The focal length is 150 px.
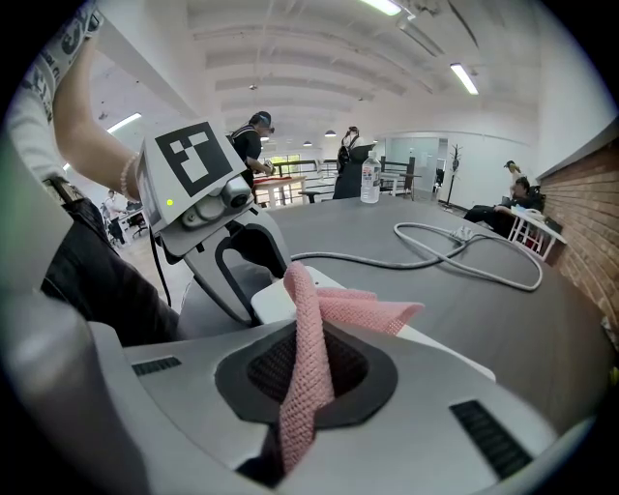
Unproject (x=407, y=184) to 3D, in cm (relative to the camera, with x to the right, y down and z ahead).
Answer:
(321.1, -204.4, 413.1)

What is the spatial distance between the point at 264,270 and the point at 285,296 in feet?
0.33

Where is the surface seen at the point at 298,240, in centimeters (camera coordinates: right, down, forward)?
(-2.8, -1.1, 31.4)

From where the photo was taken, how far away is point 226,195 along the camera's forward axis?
120 mm

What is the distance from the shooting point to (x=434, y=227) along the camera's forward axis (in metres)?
0.32

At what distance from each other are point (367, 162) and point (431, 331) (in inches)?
22.69

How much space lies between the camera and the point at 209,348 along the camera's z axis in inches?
1.90

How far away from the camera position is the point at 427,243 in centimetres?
27.2

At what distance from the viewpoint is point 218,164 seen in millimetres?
106

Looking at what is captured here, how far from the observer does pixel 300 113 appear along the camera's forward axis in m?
4.18

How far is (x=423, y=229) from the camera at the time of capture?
33.0 cm

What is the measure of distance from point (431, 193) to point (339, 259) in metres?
6.14

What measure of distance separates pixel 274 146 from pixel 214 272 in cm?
614.2

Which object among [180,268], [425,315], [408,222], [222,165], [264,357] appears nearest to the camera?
[264,357]

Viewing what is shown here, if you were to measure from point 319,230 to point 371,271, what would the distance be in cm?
17.6

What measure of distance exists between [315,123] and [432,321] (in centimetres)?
634.8

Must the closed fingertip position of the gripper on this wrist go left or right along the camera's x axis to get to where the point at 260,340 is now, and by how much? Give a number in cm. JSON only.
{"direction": "left", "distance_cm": 1.8}

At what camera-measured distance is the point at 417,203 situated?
56.6 centimetres

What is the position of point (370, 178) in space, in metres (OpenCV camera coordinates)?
(0.231, -0.260, 0.513)

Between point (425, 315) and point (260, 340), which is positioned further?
point (425, 315)

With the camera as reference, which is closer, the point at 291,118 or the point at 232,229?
the point at 232,229

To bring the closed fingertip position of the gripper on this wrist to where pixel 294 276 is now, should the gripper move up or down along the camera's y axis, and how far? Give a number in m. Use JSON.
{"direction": "up", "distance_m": 0.028}

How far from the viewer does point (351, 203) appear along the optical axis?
22.43 inches

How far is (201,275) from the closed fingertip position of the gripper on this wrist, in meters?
0.09

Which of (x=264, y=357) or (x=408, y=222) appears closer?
(x=264, y=357)

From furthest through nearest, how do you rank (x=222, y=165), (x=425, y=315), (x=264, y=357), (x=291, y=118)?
(x=291, y=118) → (x=425, y=315) → (x=222, y=165) → (x=264, y=357)

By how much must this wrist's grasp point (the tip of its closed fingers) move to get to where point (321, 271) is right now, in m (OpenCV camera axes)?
(0.022, -0.013, 0.112)
